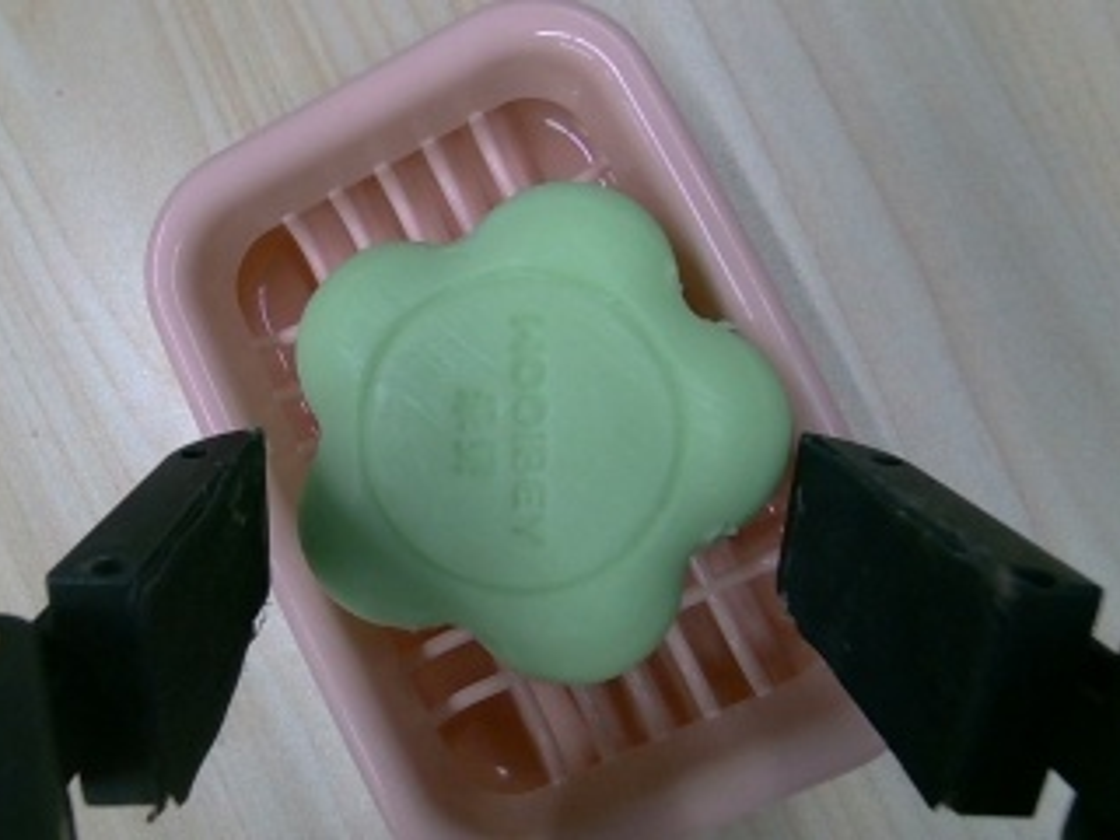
From the image, the width of the green flower-shaped soap at <558, 418> is estimated at 5.7 centimetres.
